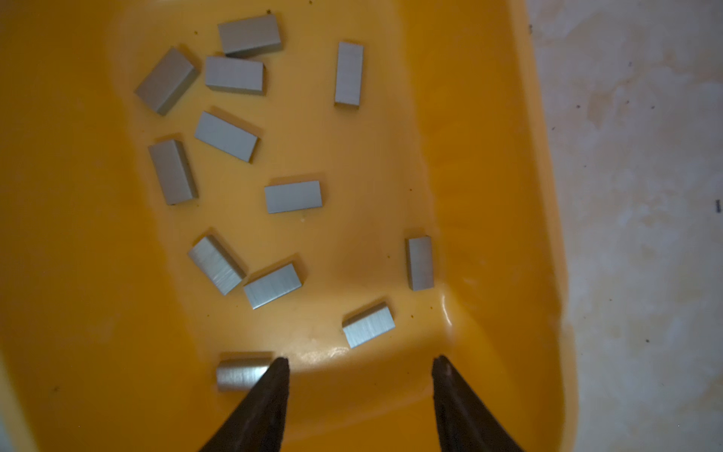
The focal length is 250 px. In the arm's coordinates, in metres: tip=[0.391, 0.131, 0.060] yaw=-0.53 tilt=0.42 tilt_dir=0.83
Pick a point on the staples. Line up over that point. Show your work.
Staples: at (293, 196)
Going straight down, the gripper lands at: (349, 322)
Offset right in the image: about -0.028 m
Offset up in the image: about 0.062 m
Image right, in the arm's axes = (cos(yaw), sin(yaw)) = (cos(-0.53), sin(-0.53)) = (0.863, -0.506)
Image up, in the arm's axes = (-sin(yaw), cos(yaw)) = (0.506, 0.863)
Move = offset right * image right + offset up * image up = -0.028 * (0.863, -0.506) + 0.062 * (0.506, 0.863) = (0.007, 0.068) m
Goal = tip + move = (0.391, 0.131) + (0.007, 0.068) = (0.398, 0.199) m
Distance to move = sqrt(0.007^2 + 0.068^2) = 0.068 m
Lined up to begin with (within 0.02 m)? 0.068 >= 0.02, so no
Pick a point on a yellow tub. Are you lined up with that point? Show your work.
Yellow tub: at (78, 234)
Going straight down, the gripper lands at: (349, 322)
Offset right in the image: about -0.099 m
Offset up in the image: about 0.048 m
Image right, in the arm's axes = (cos(yaw), sin(yaw)) = (cos(-0.53), sin(-0.53)) = (0.863, -0.506)
Image up, in the arm's axes = (-sin(yaw), cos(yaw)) = (0.506, 0.863)
Move = offset right * image right + offset up * image up = -0.099 * (0.863, -0.506) + 0.048 * (0.506, 0.863) = (-0.061, 0.092) m
Goal = tip + move = (0.391, 0.131) + (-0.061, 0.092) = (0.330, 0.223) m
Distance to move = sqrt((-0.061)^2 + 0.092^2) = 0.110 m
Lined up (within 0.02 m)? 0.110 >= 0.02, so no
